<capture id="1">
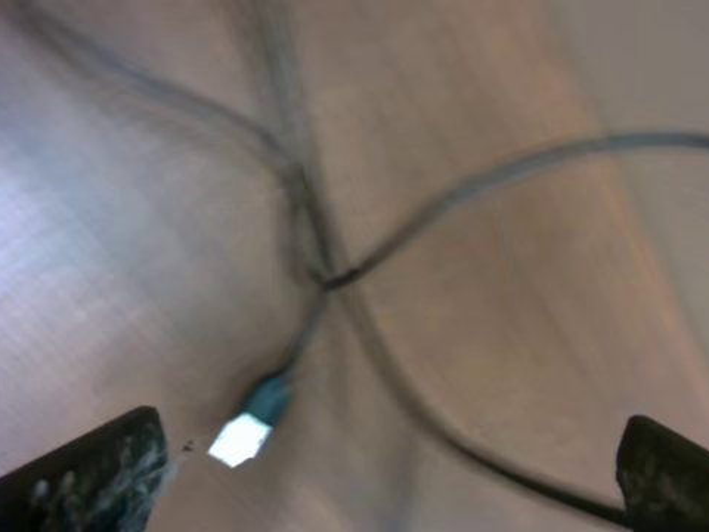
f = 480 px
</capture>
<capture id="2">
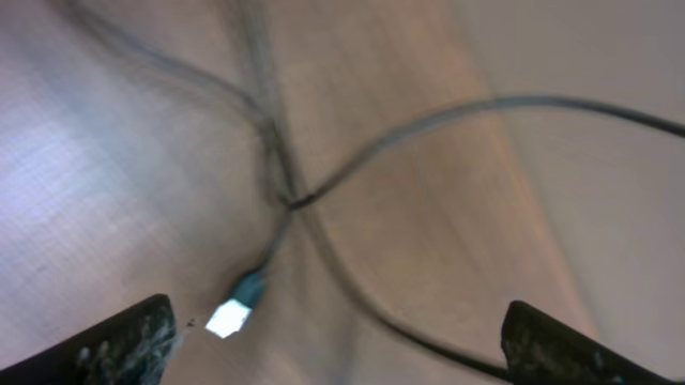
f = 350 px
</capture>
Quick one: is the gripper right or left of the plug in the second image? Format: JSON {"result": "right"}
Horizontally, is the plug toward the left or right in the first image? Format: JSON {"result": "left"}
